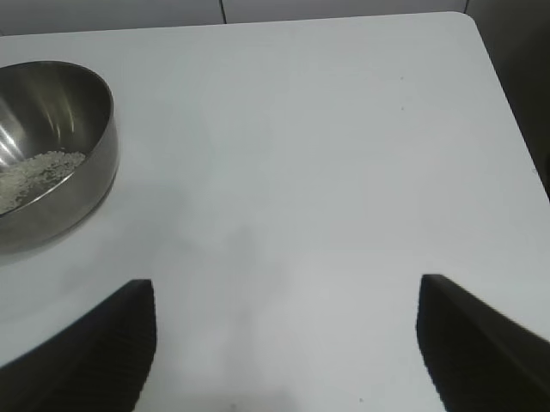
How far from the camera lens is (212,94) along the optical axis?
53.7cm

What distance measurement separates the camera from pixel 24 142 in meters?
0.47

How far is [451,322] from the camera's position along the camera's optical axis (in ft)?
0.33

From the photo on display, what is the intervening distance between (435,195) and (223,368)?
24.6 centimetres

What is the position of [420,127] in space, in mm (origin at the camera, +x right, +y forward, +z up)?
(155, 480, 75)

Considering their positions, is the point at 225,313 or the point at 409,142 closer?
the point at 225,313

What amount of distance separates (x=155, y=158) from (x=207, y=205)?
91 millimetres

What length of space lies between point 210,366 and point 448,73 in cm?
43.2

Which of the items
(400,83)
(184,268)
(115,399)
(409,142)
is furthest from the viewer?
(400,83)

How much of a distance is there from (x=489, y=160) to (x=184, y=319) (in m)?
0.33

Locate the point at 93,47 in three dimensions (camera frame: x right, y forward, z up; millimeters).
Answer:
(-257, 620, 208)

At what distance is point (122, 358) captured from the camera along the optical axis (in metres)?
0.10

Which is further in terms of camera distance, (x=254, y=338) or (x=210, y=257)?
(x=210, y=257)

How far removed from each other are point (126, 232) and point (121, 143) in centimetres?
12.5

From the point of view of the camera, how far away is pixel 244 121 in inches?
19.76

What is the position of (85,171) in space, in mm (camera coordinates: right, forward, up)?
(-156, 359, 20)

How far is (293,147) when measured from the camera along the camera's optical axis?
47.1 centimetres

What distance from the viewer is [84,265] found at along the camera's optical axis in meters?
0.39

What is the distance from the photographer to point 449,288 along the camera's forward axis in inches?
4.24

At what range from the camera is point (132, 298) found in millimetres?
105

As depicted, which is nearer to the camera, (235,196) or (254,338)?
(254,338)

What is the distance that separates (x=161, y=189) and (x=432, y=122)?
29.8 cm

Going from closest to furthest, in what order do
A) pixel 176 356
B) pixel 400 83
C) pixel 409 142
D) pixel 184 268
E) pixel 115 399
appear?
pixel 115 399
pixel 176 356
pixel 184 268
pixel 409 142
pixel 400 83
